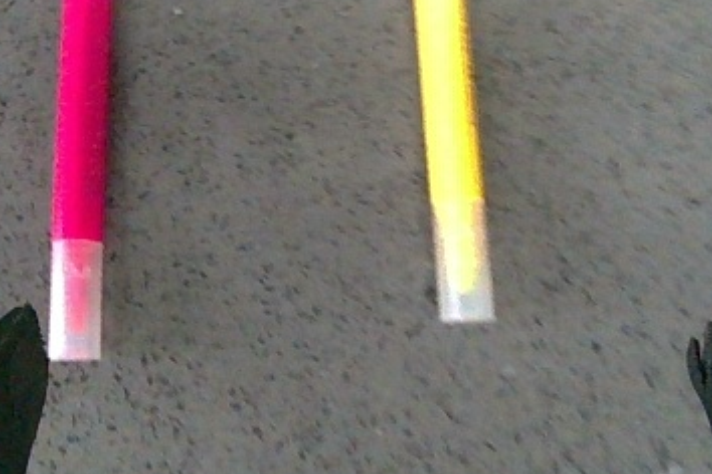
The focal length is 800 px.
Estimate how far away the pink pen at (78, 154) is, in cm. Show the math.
True size ~ 1.5 cm
Edge pixels: (54, 154), (104, 156)
Apparent size = sqrt((104 - 54)**2 + (156 - 154)**2) = 50 px
Depth = focal length * true size / apparent size = 800 * 1.5 / 50 = 24.0 cm
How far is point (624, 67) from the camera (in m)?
0.250
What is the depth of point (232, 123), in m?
0.255
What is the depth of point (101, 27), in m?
0.256
